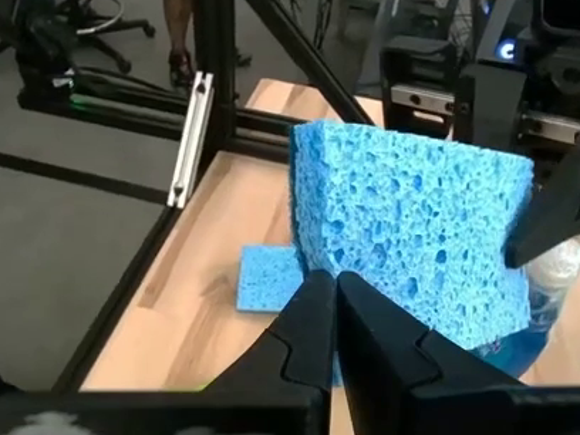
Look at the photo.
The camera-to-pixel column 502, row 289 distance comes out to 0.145 metres.
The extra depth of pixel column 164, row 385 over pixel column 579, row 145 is 0.215 metres.
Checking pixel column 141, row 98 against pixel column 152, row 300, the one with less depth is pixel column 152, row 300.
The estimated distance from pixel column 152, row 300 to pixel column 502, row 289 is 0.353 metres.
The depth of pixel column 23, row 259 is 1.476 metres.
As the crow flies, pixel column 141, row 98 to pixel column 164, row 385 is 0.404 metres.
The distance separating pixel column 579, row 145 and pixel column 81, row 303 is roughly 1.437 metres.
